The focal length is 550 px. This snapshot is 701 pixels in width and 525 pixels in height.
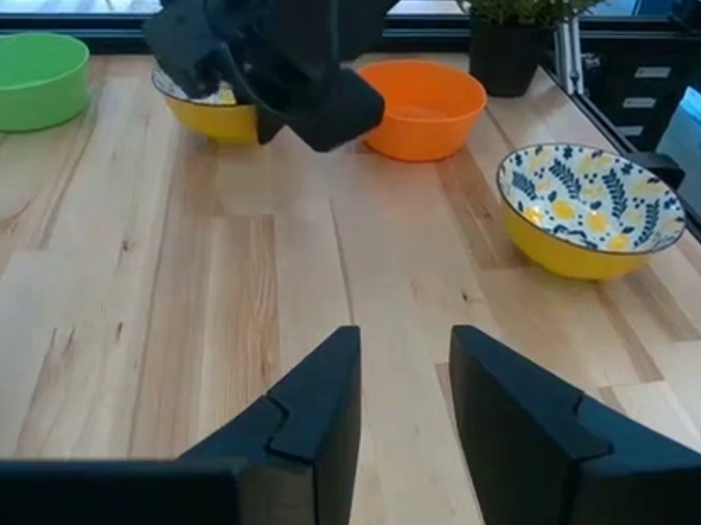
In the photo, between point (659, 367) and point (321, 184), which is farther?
point (321, 184)

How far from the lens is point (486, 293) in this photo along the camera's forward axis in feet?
1.17

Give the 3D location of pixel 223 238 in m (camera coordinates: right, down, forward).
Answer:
(-0.089, -0.017, 0.385)

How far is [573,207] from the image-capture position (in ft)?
1.31

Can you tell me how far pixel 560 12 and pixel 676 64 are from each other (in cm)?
33.2

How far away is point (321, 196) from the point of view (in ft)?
1.40

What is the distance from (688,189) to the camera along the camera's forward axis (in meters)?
2.01

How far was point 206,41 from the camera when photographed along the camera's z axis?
0.31m

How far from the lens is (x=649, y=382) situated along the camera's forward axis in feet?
1.02

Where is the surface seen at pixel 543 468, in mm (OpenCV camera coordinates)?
(23, 25, 65)

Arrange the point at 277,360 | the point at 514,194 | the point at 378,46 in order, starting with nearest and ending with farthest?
the point at 277,360 < the point at 514,194 < the point at 378,46

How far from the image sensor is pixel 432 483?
262 mm

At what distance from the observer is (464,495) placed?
25.9 centimetres

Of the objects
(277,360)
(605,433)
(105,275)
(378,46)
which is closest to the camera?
(605,433)

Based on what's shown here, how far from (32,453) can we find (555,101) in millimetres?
545

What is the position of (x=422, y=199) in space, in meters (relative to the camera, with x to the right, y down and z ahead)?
(0.056, -0.050, 0.430)

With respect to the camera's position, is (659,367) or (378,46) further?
(378,46)

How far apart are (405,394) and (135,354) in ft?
0.50

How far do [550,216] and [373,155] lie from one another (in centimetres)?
15.8

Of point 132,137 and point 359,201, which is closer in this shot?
point 359,201

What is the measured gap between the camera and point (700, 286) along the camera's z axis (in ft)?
1.22

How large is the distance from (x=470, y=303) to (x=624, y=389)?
10.1cm
